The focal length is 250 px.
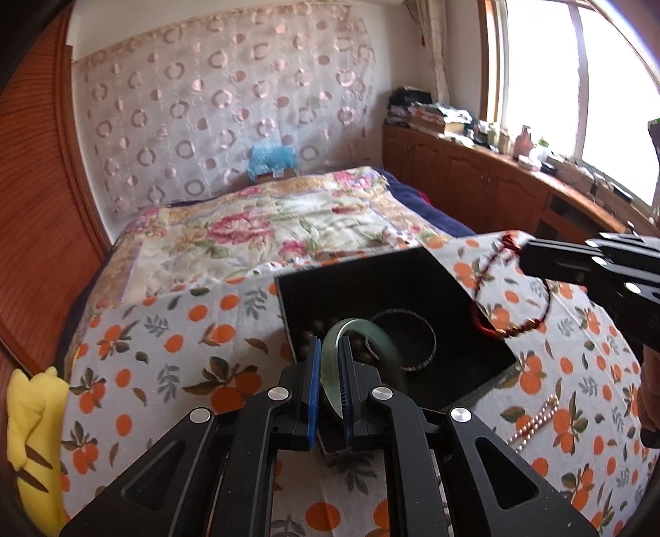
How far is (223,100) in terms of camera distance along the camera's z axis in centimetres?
135.2

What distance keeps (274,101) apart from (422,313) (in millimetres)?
1939

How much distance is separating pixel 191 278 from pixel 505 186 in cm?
149.7

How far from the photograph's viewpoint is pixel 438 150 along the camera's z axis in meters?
1.432

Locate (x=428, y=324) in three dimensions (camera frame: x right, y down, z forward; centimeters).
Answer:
(8.2, 3.6, 19.9)

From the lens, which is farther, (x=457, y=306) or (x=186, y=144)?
(x=186, y=144)

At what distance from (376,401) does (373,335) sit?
7.8 cm

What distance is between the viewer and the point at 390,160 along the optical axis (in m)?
1.969

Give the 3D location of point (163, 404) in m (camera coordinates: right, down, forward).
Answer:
(-0.134, 0.100, 0.156)

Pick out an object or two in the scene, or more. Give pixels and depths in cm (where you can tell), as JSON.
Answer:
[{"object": "pale green jade bangle", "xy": [363, 343]}, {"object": "open black box", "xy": [371, 284], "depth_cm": 20.6}]

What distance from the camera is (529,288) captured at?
0.242 metres

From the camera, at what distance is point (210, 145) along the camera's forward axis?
152.6cm

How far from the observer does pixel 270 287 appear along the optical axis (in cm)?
25.4

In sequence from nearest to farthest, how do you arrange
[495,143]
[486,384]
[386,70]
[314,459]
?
[486,384]
[314,459]
[495,143]
[386,70]

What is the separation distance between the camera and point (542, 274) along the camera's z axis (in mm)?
101

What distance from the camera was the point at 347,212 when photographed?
1.009m

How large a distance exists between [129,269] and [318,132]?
65.51 inches
